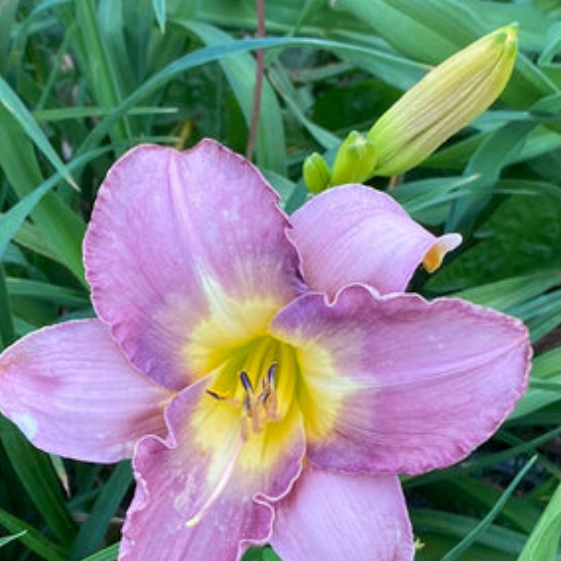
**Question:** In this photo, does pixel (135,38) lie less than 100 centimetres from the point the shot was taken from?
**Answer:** yes

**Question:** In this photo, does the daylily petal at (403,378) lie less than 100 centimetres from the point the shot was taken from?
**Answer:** yes

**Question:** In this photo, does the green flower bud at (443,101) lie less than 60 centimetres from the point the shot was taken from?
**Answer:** yes

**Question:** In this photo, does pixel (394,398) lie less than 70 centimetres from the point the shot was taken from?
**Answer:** yes

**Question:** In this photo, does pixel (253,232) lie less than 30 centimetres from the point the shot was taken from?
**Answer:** no

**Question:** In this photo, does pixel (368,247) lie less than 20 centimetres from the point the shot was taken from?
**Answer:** no

